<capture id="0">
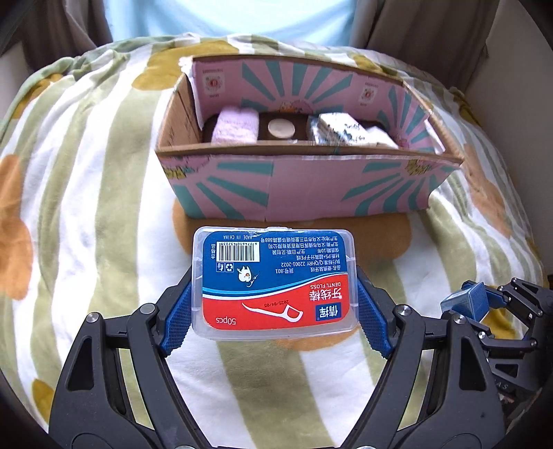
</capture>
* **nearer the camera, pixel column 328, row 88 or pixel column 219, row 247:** pixel column 219, row 247
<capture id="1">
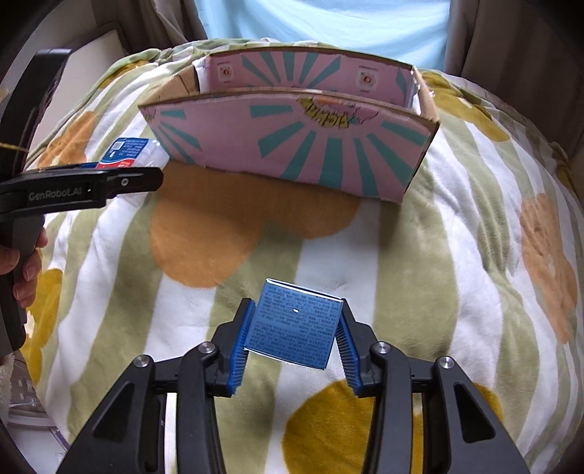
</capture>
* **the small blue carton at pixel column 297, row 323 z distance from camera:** 0.09 m
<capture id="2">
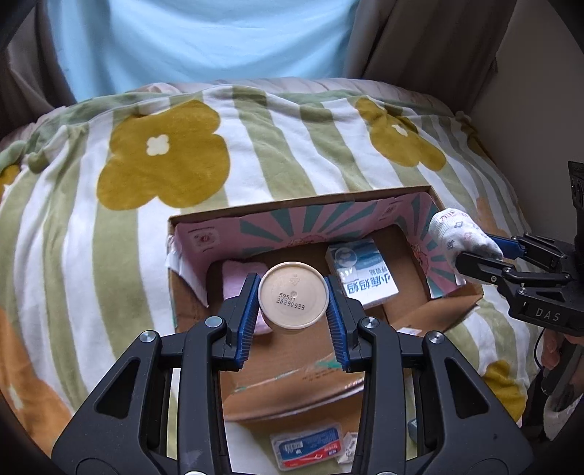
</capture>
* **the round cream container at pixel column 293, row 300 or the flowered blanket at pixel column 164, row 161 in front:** the round cream container
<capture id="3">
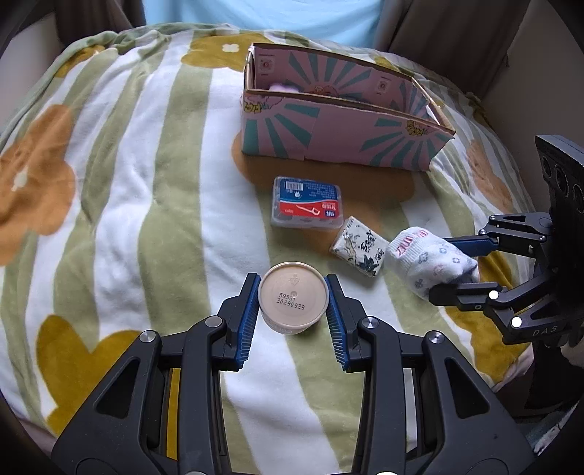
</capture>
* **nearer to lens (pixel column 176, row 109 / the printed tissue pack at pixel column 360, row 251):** the printed tissue pack at pixel column 360, row 251
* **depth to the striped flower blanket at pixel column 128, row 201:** 0.24 m
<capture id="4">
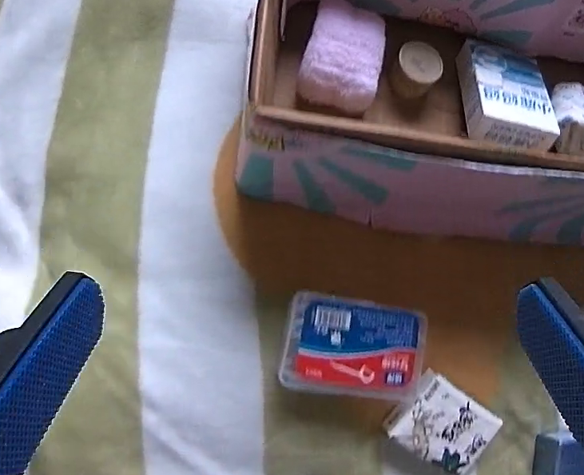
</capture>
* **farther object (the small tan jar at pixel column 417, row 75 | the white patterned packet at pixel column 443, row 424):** the small tan jar
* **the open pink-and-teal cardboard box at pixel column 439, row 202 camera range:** 0.28 m
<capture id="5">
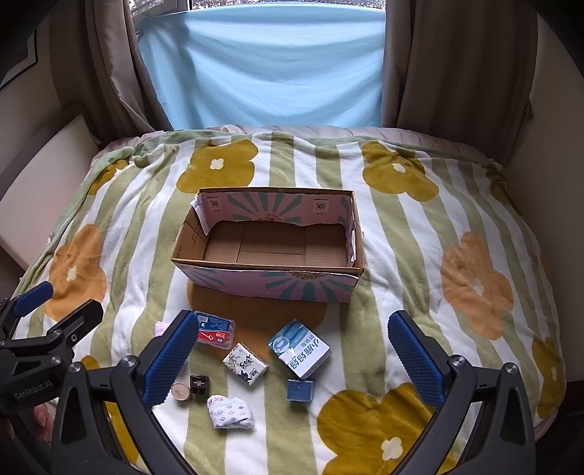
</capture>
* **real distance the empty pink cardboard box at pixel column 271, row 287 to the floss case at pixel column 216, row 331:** 0.12 m
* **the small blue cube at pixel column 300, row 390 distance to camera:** 0.30 m
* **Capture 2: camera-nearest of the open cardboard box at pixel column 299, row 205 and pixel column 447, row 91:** the open cardboard box at pixel column 299, row 205
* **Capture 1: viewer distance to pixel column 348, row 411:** 0.13 m
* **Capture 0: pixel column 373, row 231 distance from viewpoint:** 0.23 m
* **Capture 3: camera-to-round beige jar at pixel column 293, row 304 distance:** 0.10 m
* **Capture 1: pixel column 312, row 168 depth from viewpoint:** 0.21 m
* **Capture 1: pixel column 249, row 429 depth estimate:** 0.14 m
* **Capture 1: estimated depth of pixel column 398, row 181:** 0.18 m
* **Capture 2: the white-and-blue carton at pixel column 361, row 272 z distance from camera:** 0.26 m
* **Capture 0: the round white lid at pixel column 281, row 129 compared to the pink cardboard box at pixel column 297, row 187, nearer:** the pink cardboard box
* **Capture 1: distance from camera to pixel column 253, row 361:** 0.17 m
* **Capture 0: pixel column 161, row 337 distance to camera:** 0.06 m
